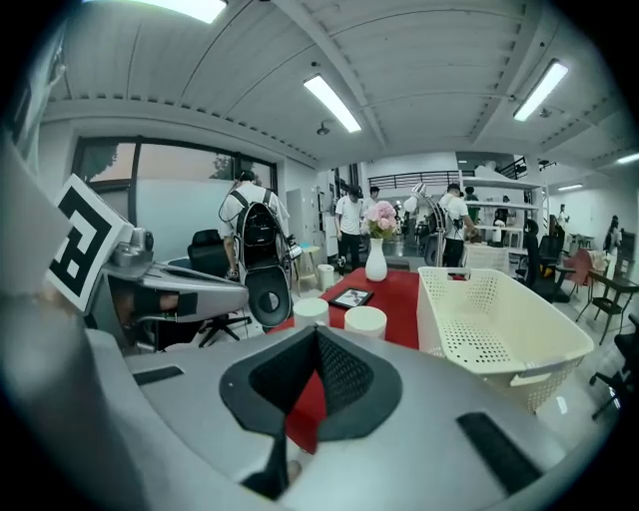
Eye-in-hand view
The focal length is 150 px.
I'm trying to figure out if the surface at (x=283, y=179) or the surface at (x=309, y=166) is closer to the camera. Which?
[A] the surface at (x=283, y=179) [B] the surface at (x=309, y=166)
[A] the surface at (x=283, y=179)
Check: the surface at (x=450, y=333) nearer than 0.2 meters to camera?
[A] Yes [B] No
[B] No
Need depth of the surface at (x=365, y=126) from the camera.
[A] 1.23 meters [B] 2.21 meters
[B] 2.21 meters
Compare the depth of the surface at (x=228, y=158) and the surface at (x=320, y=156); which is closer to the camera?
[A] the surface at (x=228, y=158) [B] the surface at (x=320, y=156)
[A] the surface at (x=228, y=158)
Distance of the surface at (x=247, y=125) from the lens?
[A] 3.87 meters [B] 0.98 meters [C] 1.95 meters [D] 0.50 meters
[C] 1.95 meters
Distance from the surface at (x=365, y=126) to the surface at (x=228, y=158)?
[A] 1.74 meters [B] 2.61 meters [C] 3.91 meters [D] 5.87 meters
[B] 2.61 meters
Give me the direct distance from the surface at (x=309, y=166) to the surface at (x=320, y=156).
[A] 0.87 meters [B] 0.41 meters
[B] 0.41 meters
